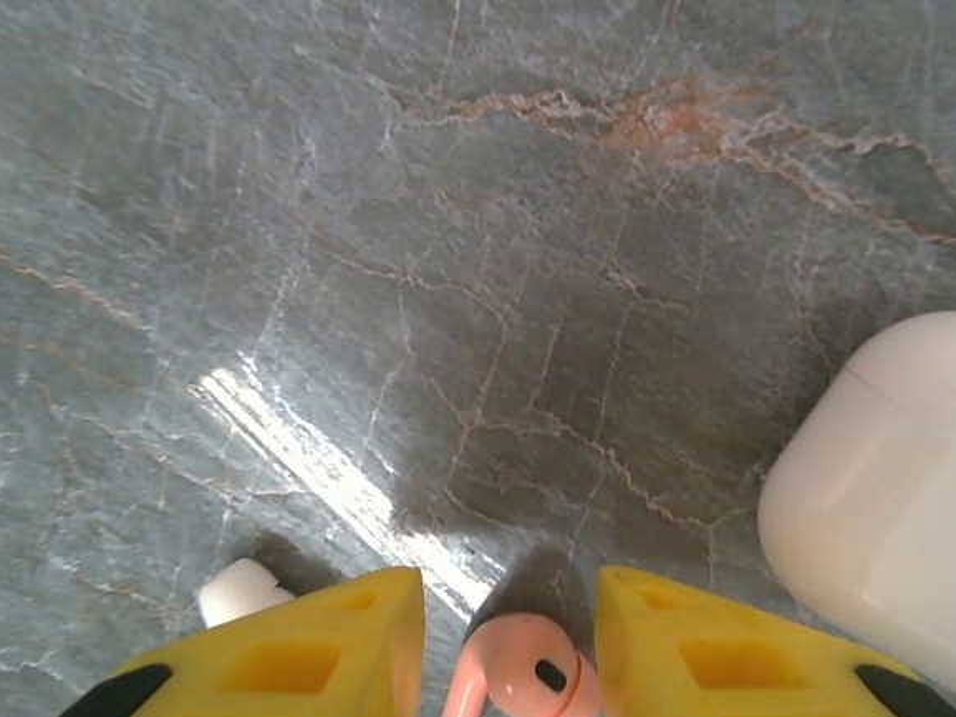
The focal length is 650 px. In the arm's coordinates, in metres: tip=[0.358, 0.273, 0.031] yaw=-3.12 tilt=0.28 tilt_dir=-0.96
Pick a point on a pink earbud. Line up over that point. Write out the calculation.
Pink earbud: pixel (521, 659)
Where the gripper would land: (521, 552)
Gap right in the picture ≈ 0.002 m
Gap up in the picture ≈ -0.014 m
Picture right, in the arm's axes = (cos(yaw), sin(yaw)) = (cos(-3.12), sin(-3.12)) = (-1.000, -0.022)
Picture up, in the arm's axes = (-sin(yaw), cos(yaw)) = (0.022, -1.000)
Move = gap right * picture right + gap up * picture up = 0.002 * (-1.000, -0.022) + (-0.014) * (0.022, -1.000) = (-0.002, 0.014) m
Target = tip + move = (0.358, 0.273) + (-0.002, 0.014) = (0.356, 0.287) m
Length of the move = sqrt((-0.002)^2 + 0.014^2) = 0.014 m
Already lined up (within 0.02 m)? 0.014 < 0.02, so yes
